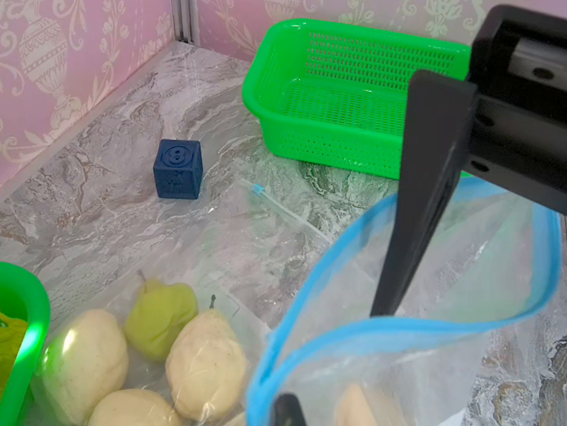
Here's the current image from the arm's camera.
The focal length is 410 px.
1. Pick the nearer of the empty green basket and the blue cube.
the blue cube
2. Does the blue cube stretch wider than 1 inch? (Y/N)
Y
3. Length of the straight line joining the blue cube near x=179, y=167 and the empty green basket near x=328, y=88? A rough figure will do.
approximately 13 inches
